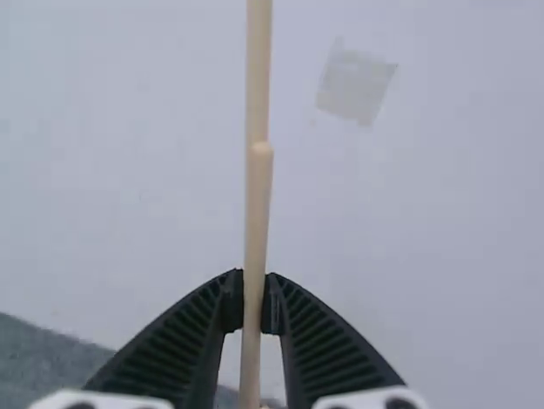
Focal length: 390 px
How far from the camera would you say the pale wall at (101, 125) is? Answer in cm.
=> 39.4 centimeters
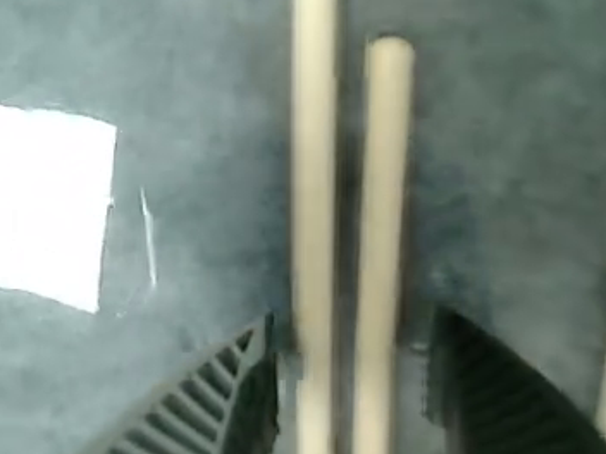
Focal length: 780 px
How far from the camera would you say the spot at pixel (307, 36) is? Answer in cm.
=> 10.1 centimeters
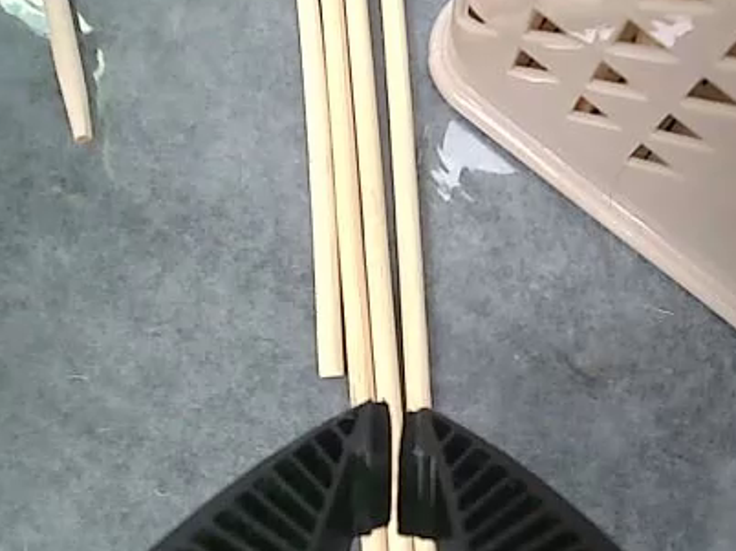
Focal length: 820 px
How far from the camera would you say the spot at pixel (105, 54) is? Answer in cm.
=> 20.9 centimeters
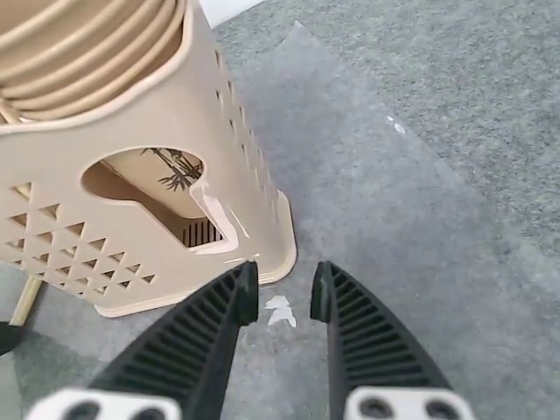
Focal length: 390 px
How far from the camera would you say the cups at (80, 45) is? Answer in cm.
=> 11.1 centimeters
